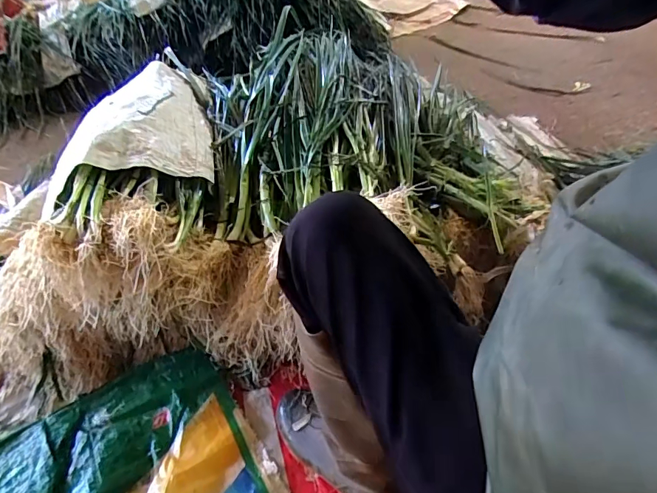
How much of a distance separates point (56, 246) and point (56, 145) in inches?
39.26

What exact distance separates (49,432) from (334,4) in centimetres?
149.3

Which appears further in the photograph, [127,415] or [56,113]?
[56,113]

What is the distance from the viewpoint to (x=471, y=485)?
29.0cm

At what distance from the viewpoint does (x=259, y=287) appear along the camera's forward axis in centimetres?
65.9

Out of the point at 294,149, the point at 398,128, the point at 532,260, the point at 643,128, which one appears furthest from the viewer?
the point at 643,128

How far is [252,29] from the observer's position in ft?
4.913

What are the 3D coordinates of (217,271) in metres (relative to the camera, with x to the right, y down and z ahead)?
(-0.186, 0.043, 0.713)

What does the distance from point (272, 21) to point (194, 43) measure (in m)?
0.316

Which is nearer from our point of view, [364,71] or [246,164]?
[246,164]

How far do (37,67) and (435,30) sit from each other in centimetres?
162.4

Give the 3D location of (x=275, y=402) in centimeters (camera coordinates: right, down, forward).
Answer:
(-9.1, 26.8, 73.2)

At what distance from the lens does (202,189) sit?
2.551 ft

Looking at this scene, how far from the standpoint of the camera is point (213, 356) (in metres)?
0.774

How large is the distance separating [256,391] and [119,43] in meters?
1.443

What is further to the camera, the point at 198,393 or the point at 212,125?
the point at 212,125

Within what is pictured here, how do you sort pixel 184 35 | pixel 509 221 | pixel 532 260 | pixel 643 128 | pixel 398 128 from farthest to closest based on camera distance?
1. pixel 184 35
2. pixel 643 128
3. pixel 398 128
4. pixel 509 221
5. pixel 532 260

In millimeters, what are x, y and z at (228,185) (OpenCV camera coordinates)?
(-186, -113, 794)

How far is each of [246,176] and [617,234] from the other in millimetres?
678

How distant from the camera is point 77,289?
2.035 ft

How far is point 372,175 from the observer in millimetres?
734

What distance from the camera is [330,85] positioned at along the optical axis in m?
0.845

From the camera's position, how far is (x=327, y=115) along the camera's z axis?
0.788 meters
